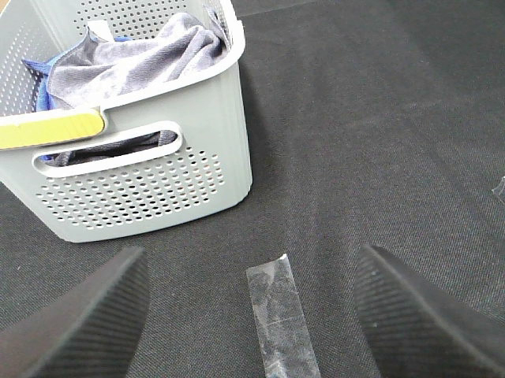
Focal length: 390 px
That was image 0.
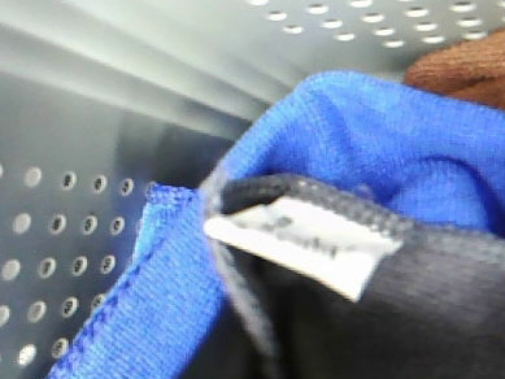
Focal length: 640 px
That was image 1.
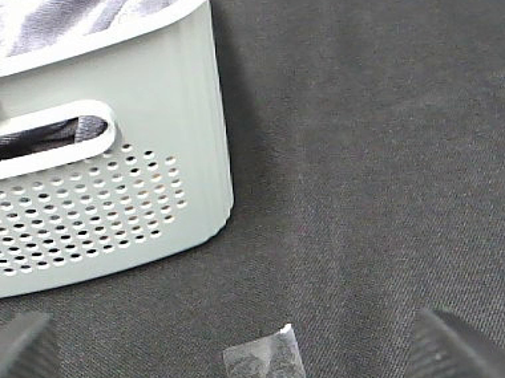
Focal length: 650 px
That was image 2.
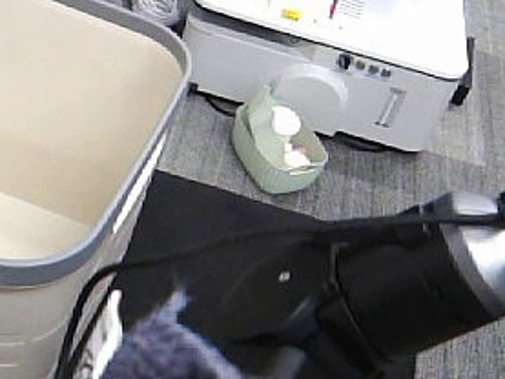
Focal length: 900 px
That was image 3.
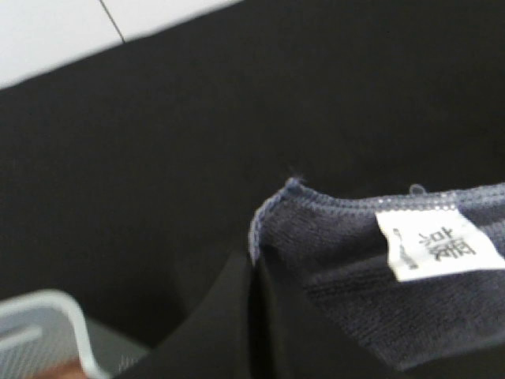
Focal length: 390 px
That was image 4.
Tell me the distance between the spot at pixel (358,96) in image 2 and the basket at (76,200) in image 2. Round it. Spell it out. ten inches
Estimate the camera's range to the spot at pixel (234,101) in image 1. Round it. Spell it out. eight inches
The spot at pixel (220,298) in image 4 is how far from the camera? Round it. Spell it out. three inches
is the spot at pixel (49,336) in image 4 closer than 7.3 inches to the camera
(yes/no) no
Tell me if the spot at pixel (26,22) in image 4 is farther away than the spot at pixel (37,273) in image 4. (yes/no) yes
